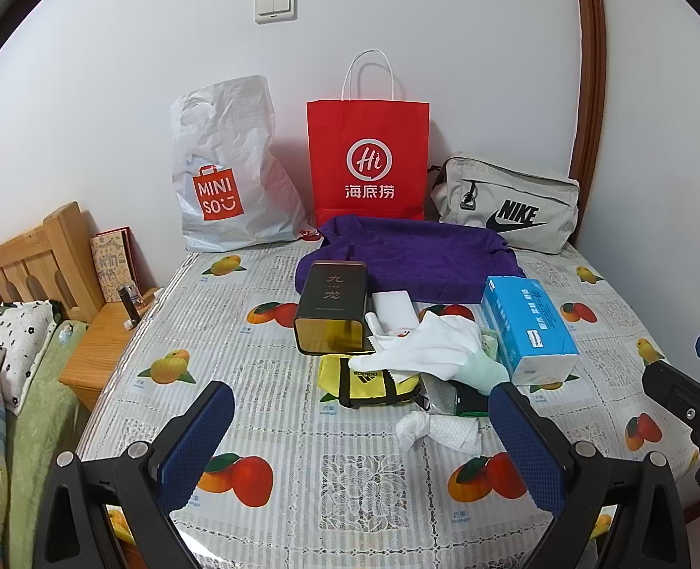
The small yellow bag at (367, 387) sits 12 inches from the camera.
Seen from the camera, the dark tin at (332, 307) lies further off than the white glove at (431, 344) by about 2 inches.
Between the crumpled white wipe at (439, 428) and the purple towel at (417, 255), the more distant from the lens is the purple towel.
